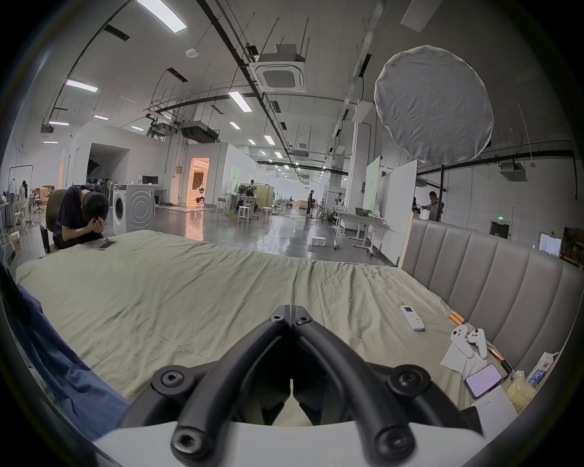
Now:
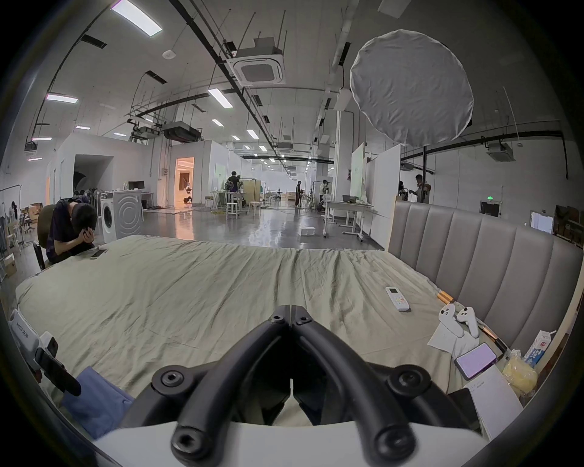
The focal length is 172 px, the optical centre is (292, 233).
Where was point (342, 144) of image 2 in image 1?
[358, 156]
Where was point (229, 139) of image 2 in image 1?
[245, 142]
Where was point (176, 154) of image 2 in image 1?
[192, 153]
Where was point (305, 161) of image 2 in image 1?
[319, 170]
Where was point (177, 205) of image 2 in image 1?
[189, 204]
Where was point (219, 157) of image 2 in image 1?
[235, 160]
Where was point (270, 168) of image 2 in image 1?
[283, 175]
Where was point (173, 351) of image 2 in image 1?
[184, 360]
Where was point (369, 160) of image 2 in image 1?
[384, 173]
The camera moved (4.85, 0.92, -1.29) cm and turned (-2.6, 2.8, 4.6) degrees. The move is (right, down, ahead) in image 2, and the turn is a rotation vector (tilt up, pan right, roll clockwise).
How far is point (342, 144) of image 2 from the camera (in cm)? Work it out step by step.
Match in image 1: (358, 156)
Lens distortion: too large to triangulate
Depth ~ 539.1 cm
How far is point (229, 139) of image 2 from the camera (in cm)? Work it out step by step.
Match in image 1: (245, 142)
Lens distortion: too large to triangulate
Depth ~ 702.4 cm
